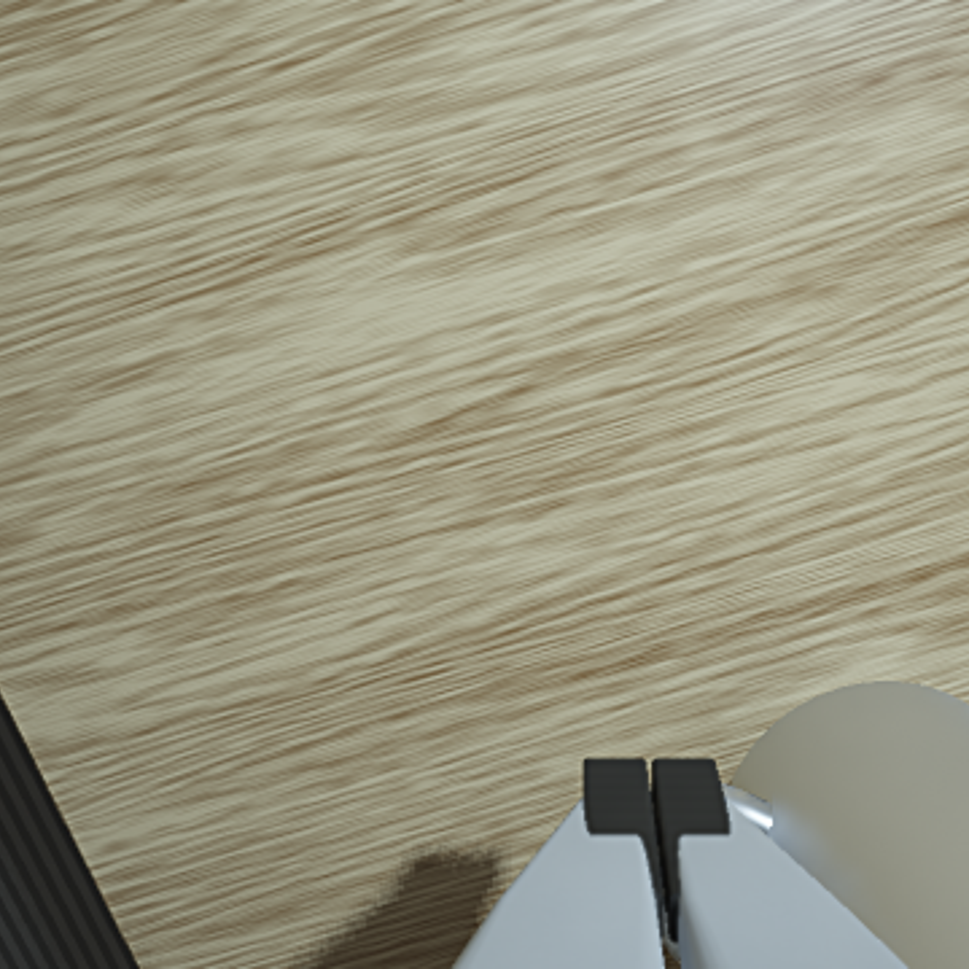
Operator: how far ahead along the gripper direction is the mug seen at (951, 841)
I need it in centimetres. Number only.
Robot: 2.2
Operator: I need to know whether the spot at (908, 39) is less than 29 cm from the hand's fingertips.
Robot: yes
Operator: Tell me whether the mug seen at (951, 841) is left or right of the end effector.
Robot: right
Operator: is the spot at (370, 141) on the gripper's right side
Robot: no
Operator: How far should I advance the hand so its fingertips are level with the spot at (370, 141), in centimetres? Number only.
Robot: 7.8
